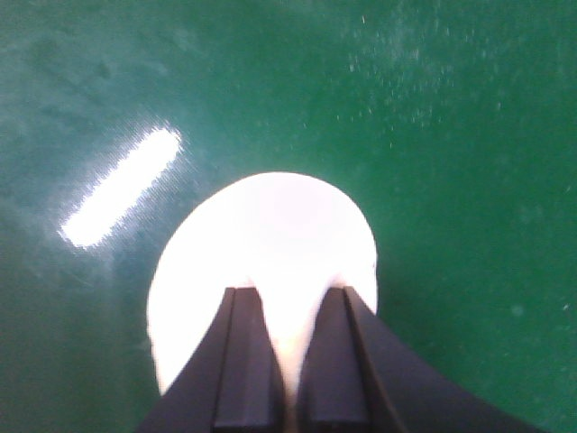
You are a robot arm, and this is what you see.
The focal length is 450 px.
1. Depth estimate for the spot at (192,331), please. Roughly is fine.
129 mm
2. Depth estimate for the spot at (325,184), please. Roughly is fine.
137 mm
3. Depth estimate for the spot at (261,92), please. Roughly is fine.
212 mm
